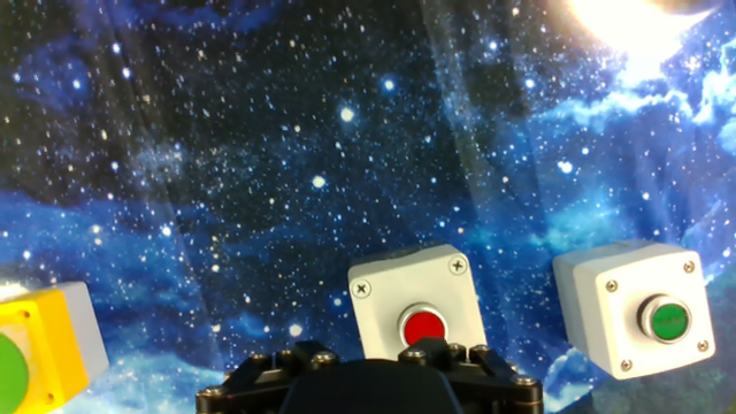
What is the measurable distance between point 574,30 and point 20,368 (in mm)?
433

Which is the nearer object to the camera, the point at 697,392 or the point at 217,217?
the point at 217,217

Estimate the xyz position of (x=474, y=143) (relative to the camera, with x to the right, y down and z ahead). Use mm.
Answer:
(77, -54, 393)

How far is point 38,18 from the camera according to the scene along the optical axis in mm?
369

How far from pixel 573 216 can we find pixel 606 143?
0.061m

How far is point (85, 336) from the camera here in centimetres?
36.7

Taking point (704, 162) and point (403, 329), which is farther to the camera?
point (704, 162)

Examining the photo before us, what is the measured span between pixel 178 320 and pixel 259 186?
0.117 metres

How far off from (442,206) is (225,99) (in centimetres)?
17.9

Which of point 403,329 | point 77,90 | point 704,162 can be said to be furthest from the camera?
point 704,162

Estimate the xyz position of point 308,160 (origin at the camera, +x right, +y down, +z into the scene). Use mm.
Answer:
(-48, -40, 387)

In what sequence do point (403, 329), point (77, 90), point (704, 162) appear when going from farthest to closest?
1. point (704, 162)
2. point (77, 90)
3. point (403, 329)

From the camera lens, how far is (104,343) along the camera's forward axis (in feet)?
1.275

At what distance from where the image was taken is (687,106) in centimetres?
39.9

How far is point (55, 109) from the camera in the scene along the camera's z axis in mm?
374

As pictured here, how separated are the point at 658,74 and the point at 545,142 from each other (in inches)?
3.94

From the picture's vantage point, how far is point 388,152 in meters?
0.390

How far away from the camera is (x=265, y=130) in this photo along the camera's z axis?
1.258 feet

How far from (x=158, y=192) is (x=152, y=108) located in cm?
6.1

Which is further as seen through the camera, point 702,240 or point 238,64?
point 702,240

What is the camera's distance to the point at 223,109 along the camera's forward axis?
381 millimetres

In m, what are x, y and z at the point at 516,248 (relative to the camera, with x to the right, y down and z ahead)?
(0.111, 0.026, 0.401)

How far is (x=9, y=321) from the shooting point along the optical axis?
31.8 centimetres
